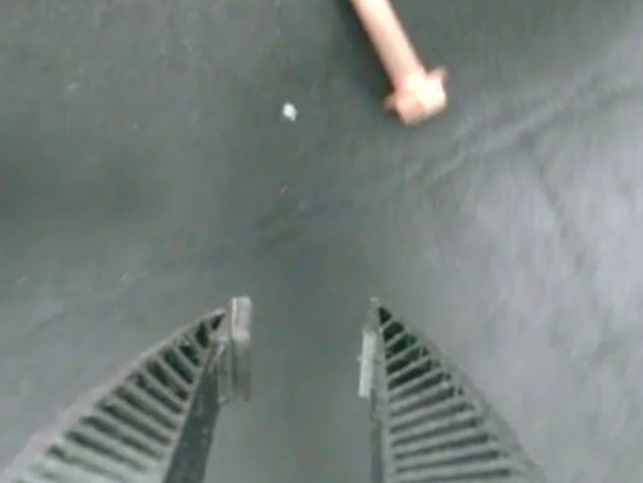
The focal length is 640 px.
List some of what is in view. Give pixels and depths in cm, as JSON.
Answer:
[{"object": "copper bolt", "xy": [373, 13], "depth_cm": 18.6}]

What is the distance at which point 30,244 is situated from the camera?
19.2cm

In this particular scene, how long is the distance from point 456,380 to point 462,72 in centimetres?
11.8

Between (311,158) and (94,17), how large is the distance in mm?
76

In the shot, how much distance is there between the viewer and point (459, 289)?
0.21 metres

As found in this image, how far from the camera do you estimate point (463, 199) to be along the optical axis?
202 millimetres

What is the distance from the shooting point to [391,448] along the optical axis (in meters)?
0.09

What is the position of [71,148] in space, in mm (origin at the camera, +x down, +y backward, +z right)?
(-28, -190, -76)

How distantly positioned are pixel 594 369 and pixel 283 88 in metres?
0.13

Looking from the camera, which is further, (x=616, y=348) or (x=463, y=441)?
(x=616, y=348)

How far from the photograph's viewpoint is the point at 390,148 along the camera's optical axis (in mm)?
199

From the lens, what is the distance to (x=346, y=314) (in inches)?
8.18

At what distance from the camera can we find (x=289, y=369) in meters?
0.21

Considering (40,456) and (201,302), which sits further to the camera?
(201,302)

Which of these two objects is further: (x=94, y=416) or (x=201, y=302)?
(x=201, y=302)

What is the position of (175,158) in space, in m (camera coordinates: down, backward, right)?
(-0.026, -0.195, -0.045)

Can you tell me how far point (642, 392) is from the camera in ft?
0.71

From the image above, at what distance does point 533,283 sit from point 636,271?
0.03 meters
